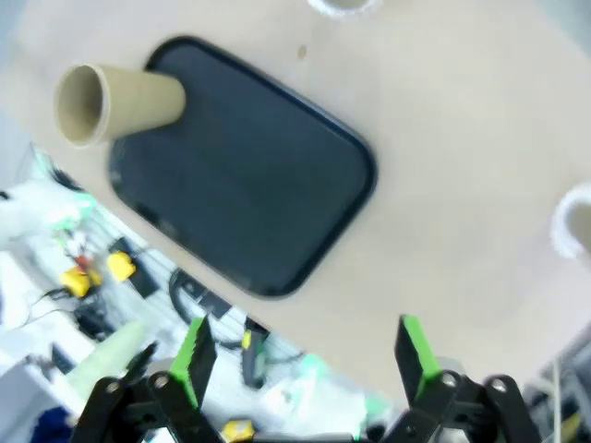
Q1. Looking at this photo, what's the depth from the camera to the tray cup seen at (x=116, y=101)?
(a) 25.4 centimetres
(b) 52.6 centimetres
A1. a

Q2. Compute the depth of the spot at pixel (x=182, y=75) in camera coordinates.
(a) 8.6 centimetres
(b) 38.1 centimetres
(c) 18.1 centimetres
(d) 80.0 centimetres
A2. b

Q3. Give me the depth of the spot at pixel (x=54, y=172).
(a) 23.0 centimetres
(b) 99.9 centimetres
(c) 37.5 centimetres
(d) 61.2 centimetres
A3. d

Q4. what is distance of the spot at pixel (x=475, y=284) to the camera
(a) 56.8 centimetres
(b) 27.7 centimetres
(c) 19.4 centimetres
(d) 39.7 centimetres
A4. d

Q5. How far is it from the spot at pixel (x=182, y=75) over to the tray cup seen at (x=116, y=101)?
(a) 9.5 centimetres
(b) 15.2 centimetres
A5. b

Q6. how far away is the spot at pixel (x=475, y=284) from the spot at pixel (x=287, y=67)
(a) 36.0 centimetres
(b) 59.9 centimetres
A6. a

